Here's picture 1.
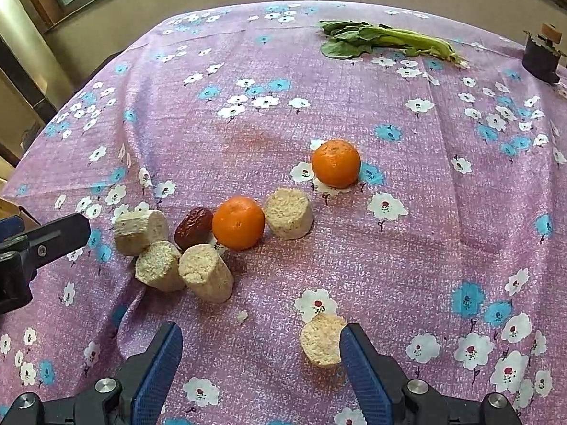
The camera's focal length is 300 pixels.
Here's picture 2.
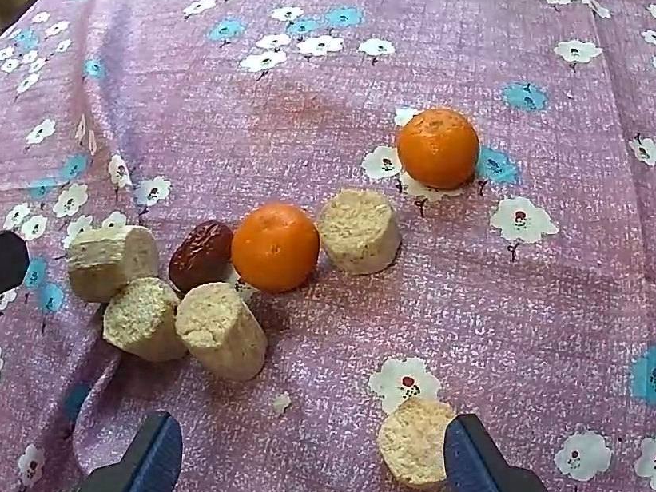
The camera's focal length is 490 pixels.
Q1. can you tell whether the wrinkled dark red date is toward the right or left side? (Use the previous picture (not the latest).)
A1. left

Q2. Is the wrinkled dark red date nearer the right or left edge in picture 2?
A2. left

